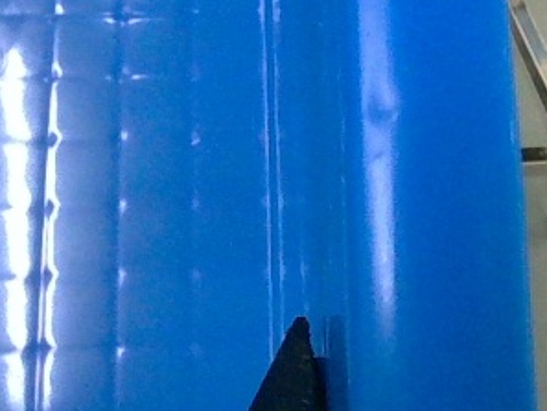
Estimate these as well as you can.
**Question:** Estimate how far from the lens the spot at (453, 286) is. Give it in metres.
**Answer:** That's 0.065m.

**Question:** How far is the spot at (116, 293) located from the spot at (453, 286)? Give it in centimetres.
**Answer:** Roughly 16.7cm in a straight line.

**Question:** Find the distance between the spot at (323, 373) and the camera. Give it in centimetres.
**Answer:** The camera is 7.9cm from the spot at (323, 373).

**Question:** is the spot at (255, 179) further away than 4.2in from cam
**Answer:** Yes.

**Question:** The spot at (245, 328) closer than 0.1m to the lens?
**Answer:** No.

